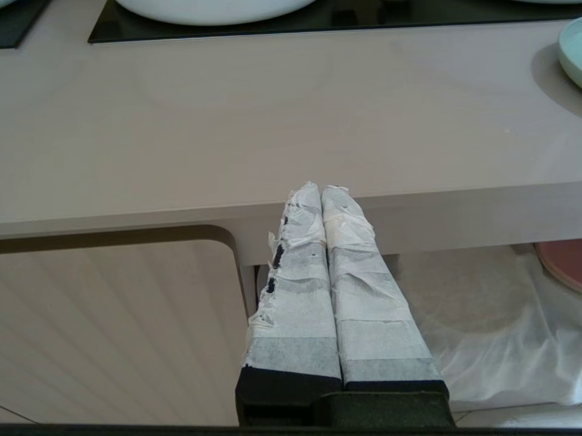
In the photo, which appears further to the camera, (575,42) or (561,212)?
(575,42)

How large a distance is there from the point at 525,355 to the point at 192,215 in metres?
0.673

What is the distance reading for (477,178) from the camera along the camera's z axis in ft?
0.992

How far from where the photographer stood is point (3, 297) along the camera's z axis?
34.1cm

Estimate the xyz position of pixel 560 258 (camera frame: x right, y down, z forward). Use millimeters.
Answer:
(517, 79, 750)

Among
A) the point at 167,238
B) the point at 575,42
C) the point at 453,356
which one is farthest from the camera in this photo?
the point at 453,356

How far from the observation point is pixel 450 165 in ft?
1.028

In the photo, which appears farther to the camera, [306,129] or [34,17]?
[34,17]

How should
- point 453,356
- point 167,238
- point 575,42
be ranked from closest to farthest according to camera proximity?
point 167,238 → point 575,42 → point 453,356

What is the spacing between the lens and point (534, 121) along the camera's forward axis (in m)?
0.353

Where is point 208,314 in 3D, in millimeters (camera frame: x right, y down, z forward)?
(-82, 97, 391)

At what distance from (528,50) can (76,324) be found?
1.838 feet

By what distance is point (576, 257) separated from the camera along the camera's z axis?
29.75 inches

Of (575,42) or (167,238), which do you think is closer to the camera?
(167,238)

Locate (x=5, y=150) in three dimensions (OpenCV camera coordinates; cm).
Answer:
(-24.5, -5.8, 33.3)

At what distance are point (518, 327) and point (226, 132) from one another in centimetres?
62.5

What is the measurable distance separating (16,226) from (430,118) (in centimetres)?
34.8

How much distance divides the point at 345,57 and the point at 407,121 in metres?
0.121

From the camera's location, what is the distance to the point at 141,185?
0.997 feet

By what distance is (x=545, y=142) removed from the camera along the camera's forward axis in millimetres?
333

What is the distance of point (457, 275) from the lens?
742 millimetres

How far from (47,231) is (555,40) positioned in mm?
556

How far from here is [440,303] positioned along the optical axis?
70.6 centimetres
